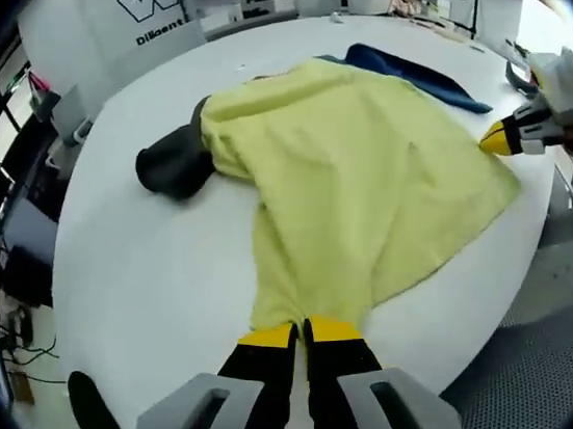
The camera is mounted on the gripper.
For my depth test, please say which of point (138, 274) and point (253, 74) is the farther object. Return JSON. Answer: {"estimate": "point (253, 74)"}
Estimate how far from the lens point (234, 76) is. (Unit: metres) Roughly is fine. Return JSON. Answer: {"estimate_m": 0.37}
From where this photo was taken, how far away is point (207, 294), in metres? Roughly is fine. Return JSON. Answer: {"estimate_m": 0.16}
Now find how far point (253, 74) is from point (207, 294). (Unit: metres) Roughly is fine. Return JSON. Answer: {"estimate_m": 0.39}
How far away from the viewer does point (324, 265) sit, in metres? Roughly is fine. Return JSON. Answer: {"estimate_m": 0.13}
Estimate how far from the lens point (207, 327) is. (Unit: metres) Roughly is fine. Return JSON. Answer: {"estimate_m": 0.14}
